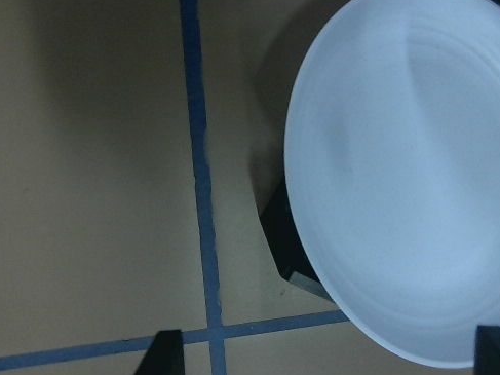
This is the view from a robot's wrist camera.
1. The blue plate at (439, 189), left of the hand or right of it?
Right.
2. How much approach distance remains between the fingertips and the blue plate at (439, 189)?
About 0.142 meters.
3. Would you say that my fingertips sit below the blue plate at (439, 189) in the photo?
Yes.
